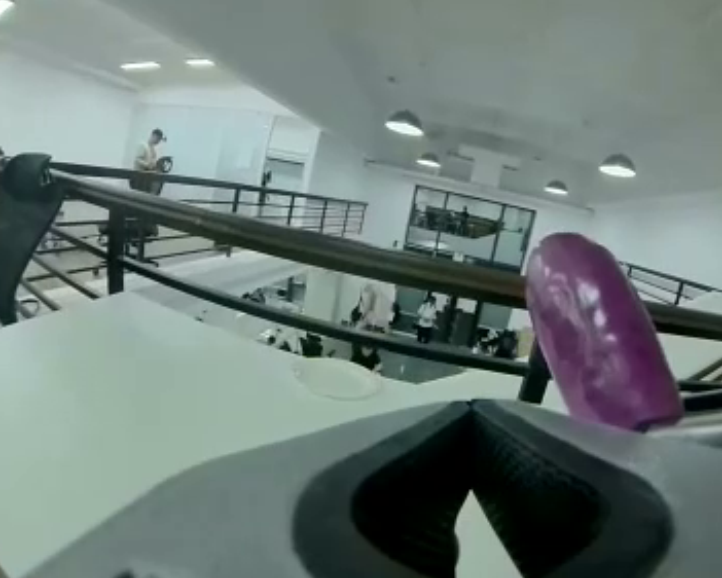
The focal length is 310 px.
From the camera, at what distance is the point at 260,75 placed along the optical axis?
10.526 feet

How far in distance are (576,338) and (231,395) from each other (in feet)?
1.882

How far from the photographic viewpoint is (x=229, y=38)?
2.561 metres

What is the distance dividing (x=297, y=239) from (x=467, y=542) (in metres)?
0.667

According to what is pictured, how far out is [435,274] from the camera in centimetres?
67.6

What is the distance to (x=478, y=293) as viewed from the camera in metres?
0.666

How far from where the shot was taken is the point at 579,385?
108 millimetres

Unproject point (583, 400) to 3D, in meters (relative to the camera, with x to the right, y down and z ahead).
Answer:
(0.089, 0.051, 0.105)

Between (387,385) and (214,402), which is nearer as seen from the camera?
(214,402)

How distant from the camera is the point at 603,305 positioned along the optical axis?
0.100 meters

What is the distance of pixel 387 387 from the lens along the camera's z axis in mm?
624

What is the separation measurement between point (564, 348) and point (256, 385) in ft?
1.890

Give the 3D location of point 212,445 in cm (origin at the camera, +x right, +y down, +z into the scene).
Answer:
(-22.4, 22.3, 44.5)

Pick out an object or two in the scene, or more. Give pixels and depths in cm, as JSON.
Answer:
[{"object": "plate", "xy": [338, 379], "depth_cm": 62.8}, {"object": "eggplant", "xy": [599, 332], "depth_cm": 9.9}]

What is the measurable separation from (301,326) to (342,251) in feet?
0.822

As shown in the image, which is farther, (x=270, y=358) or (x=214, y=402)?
(x=270, y=358)

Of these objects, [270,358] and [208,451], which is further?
[270,358]

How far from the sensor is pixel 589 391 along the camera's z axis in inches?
4.00
